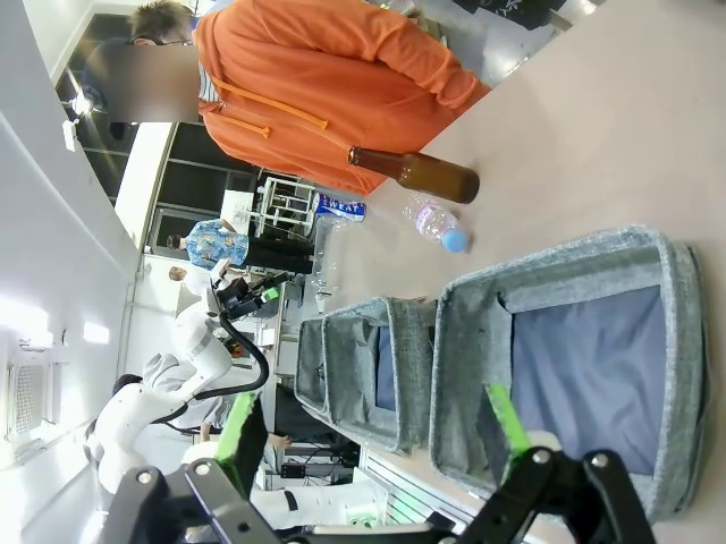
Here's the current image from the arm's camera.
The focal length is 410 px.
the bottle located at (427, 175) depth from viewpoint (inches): 21.4
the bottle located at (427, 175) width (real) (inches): 1.9
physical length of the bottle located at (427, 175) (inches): 7.5
